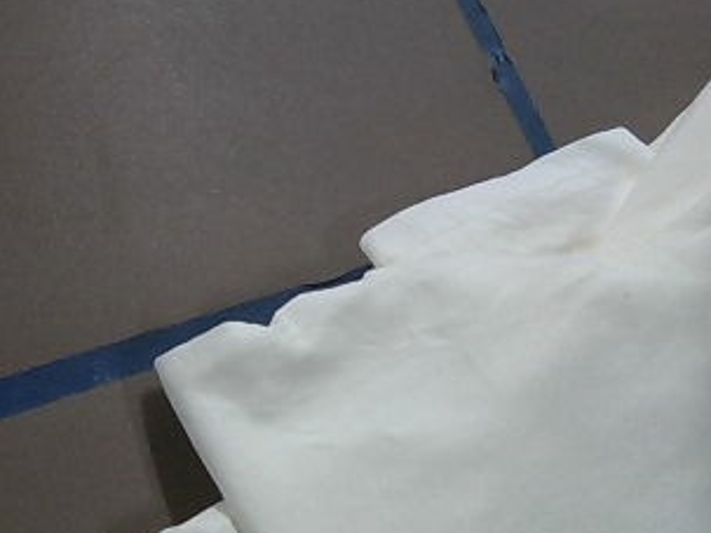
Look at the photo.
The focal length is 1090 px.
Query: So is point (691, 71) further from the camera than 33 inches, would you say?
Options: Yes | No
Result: No
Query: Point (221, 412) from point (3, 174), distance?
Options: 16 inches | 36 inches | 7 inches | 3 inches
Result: 3 inches
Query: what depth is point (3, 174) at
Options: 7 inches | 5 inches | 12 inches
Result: 12 inches
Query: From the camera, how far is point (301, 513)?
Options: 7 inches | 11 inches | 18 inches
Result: 11 inches
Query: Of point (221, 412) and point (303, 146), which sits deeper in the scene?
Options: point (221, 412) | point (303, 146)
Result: point (303, 146)
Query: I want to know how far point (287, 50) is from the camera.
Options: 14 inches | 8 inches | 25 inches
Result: 14 inches
